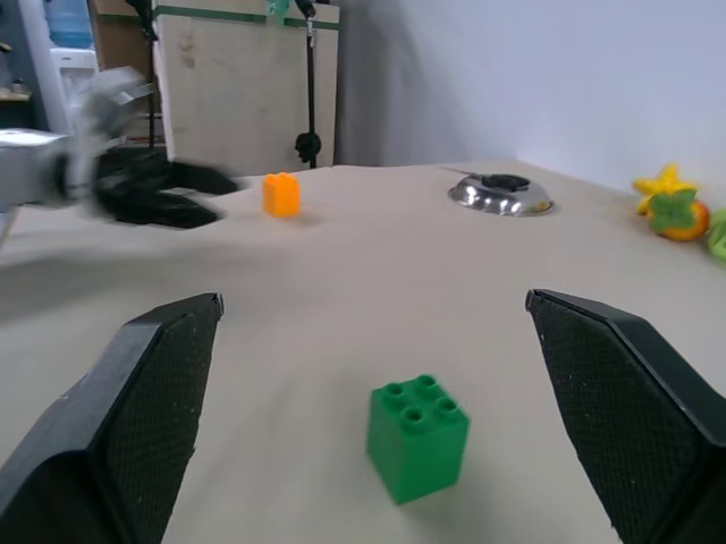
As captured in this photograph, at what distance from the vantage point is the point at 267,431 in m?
0.221

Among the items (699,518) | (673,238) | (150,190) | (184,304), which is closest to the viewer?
(699,518)

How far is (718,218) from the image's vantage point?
0.483m

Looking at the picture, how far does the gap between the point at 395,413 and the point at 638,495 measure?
0.412 ft

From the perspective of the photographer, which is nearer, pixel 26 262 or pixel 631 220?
pixel 26 262

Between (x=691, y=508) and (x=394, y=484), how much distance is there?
14.4 cm

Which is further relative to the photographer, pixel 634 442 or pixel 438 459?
pixel 438 459

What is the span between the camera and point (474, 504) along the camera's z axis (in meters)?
0.187

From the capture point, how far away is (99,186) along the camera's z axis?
32.8 centimetres

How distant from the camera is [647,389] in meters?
0.064

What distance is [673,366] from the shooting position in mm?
65

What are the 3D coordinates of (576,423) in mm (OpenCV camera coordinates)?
(42, 29, 82)

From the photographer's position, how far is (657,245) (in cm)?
46.6

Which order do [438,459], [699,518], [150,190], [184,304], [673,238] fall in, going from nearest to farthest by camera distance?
[699,518]
[184,304]
[438,459]
[150,190]
[673,238]

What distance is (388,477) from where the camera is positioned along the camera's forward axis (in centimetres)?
19.2

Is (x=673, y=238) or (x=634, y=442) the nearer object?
(x=634, y=442)

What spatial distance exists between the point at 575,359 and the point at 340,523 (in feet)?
0.453

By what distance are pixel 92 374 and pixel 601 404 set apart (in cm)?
8.0

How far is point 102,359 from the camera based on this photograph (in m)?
0.066

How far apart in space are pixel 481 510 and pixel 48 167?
1.197 feet

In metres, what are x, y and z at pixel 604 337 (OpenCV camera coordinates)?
(0.042, 0.011, 0.074)

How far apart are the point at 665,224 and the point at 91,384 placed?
1.961 feet

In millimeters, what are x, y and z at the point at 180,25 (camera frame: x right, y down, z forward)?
(-419, -595, 1070)
